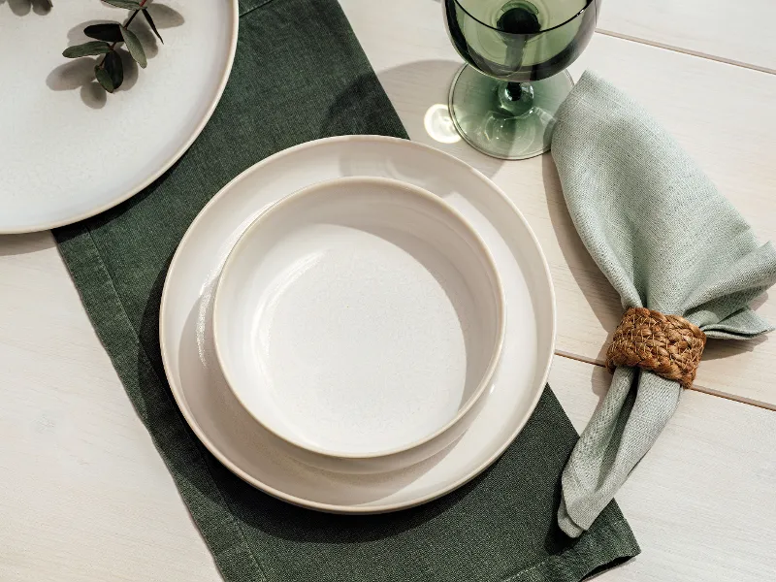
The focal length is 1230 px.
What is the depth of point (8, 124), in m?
0.88
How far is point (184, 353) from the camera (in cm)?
81.7
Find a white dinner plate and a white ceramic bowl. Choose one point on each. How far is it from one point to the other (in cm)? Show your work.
White dinner plate: pixel (255, 438), depth ≈ 80.1 cm
White ceramic bowl: pixel (359, 322), depth ≈ 83.0 cm
Gap in the image plane ≈ 10.1 cm
Depth gap = 83.0 - 80.1 = 2.9 cm
Straight-line distance = √(gap in the image plane² + depth gap²) = √(10.1² + 2.9²) = 10.5 cm
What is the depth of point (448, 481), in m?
0.79
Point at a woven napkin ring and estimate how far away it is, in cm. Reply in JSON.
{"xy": [657, 344], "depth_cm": 80.6}
